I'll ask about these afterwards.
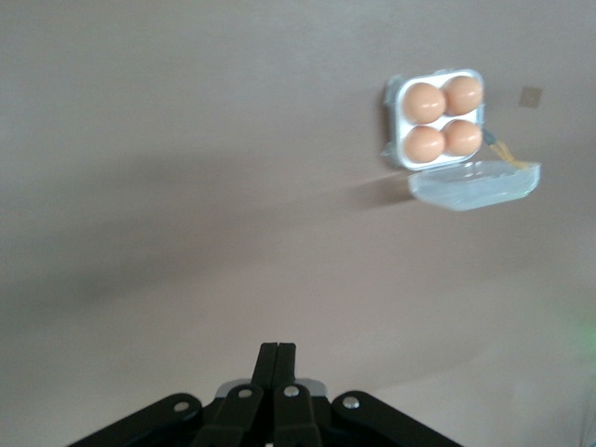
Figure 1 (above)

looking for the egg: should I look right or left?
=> right
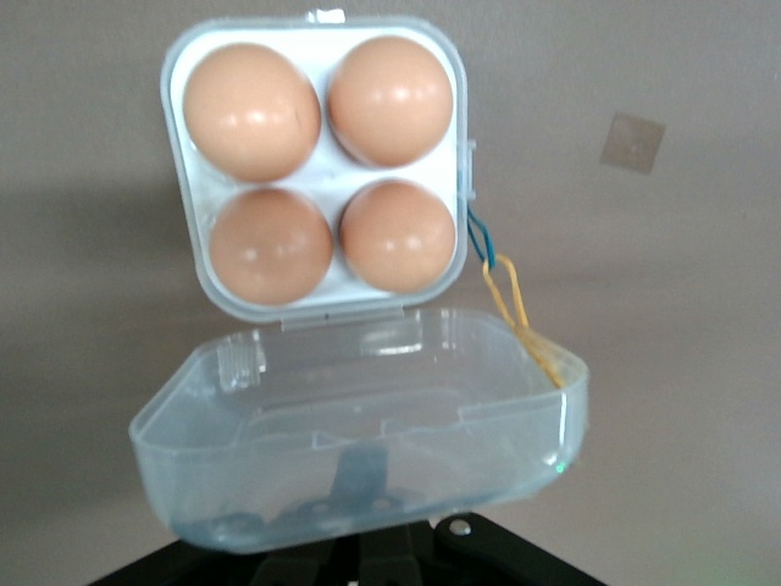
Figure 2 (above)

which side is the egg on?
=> left
